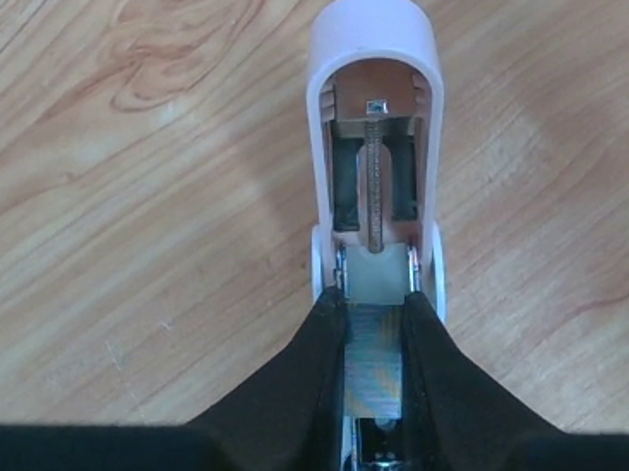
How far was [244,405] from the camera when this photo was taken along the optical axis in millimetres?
90

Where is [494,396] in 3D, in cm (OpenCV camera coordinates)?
(2.3, 2.0, 9.1)

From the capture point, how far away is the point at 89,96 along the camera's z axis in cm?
18.2

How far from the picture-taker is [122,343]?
177 millimetres

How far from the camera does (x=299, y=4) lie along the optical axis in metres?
0.183

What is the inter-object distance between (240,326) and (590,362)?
3.32 inches

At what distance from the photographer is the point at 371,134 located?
0.144m

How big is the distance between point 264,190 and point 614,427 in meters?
0.102

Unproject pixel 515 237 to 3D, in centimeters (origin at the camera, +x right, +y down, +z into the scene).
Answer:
(4.9, 0.0, 17.7)

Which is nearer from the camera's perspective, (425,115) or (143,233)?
(425,115)

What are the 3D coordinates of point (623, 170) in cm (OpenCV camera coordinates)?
(7.7, -1.6, 17.8)

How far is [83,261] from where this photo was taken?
0.179 meters

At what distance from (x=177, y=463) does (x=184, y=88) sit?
0.507 ft

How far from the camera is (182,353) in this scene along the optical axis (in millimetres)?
177

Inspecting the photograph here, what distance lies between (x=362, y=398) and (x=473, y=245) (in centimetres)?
4.5

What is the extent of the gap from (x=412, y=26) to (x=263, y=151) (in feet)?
0.214

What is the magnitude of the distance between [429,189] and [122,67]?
0.084 metres

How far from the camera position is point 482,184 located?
17.9cm

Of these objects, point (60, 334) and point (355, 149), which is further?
point (60, 334)

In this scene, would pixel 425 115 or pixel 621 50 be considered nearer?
pixel 425 115

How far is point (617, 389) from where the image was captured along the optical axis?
174 mm
